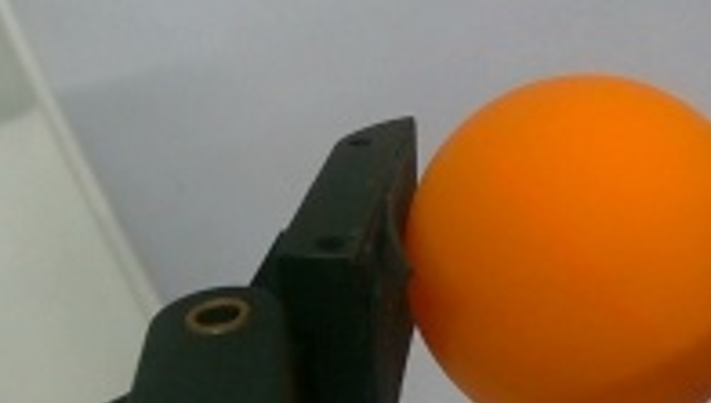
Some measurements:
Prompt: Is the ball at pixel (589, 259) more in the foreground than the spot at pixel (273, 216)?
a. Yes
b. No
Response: a

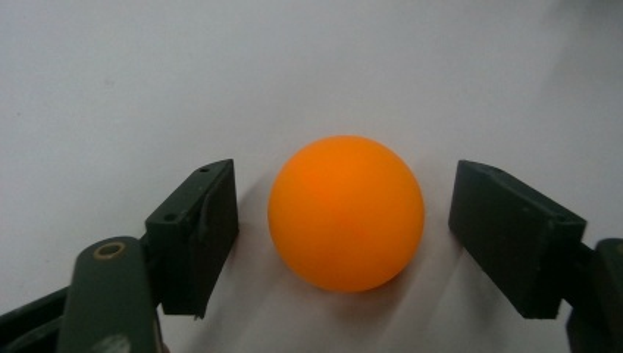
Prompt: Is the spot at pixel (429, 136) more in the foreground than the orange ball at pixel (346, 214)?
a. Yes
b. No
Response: b

